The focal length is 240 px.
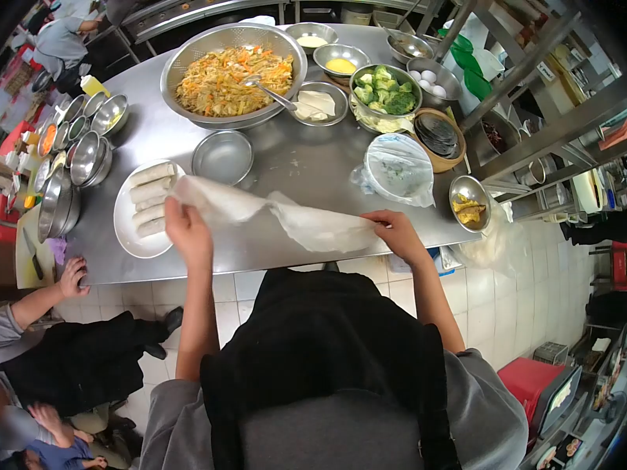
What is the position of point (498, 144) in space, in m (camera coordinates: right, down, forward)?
(0.598, -0.297, 0.567)

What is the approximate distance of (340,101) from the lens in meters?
0.555

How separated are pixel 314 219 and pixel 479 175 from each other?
0.506 meters

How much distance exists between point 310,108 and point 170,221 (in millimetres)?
432

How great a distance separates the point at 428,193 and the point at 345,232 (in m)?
0.222

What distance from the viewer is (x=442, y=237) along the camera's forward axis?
0.562m

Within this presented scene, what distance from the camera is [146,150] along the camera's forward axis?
0.552 meters

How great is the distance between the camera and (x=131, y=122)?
0.561 metres

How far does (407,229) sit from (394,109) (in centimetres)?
27.3

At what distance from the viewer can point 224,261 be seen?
532mm

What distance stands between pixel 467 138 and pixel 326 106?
445 millimetres

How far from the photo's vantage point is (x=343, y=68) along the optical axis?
1.850 ft

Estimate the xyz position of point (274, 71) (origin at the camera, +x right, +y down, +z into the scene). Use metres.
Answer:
(-0.086, -0.388, 0.468)

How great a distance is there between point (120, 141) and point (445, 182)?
1006 millimetres

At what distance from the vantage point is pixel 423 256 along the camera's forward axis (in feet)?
1.234

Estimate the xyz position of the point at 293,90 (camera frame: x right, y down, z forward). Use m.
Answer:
(-0.040, -0.318, 0.459)

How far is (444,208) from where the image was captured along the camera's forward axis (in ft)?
1.926

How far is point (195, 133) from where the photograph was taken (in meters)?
0.571
